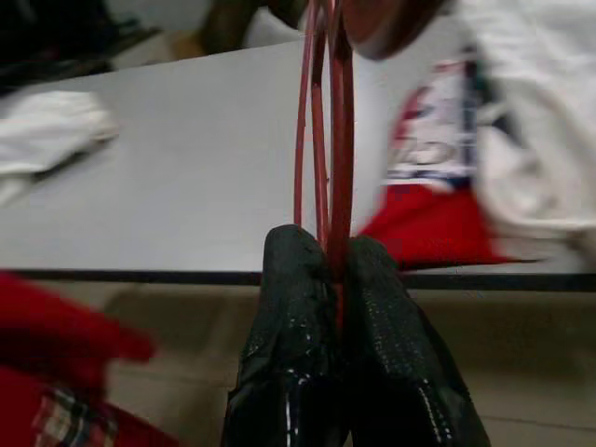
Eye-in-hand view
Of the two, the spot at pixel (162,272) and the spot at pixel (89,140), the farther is the spot at pixel (89,140).
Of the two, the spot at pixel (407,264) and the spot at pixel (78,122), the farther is the spot at pixel (78,122).
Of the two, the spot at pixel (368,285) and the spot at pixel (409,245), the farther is the spot at pixel (409,245).
